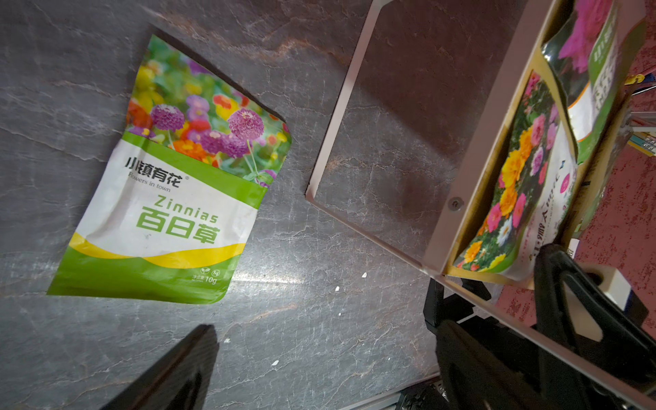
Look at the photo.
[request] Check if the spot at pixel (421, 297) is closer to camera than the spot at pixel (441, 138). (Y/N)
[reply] N
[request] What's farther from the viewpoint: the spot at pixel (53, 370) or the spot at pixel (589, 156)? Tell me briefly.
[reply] That would be the spot at pixel (589, 156).
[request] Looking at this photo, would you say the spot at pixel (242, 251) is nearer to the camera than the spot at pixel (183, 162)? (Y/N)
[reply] N
